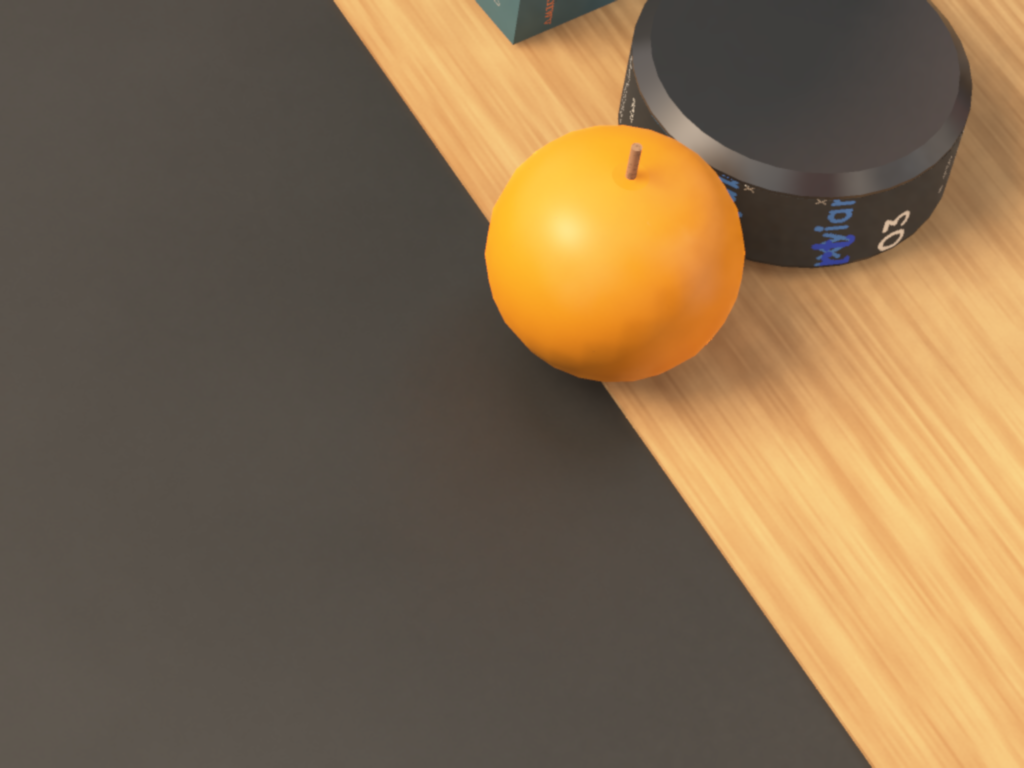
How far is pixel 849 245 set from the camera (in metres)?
0.852

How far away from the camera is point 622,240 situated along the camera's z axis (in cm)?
79.2

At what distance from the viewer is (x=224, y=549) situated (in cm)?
79.4

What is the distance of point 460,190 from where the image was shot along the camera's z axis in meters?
0.866

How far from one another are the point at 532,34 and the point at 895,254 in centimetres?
11.1

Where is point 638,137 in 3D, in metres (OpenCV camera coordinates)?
(0.029, -0.057, 0.810)

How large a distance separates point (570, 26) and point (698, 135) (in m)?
0.078

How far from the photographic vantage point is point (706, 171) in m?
0.811

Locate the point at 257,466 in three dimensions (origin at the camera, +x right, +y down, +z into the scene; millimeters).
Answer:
(-59, 19, 809)

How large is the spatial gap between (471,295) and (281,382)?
0.178ft

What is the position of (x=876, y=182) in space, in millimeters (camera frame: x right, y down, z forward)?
(88, -48, 837)

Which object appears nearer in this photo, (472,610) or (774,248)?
(472,610)

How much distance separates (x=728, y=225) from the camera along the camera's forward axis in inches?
31.75

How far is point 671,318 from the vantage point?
0.798m

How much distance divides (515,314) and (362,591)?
7.4 cm

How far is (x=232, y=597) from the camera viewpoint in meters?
0.786

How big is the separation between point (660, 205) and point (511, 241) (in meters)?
0.036

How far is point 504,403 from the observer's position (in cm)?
82.8

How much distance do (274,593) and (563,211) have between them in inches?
4.29
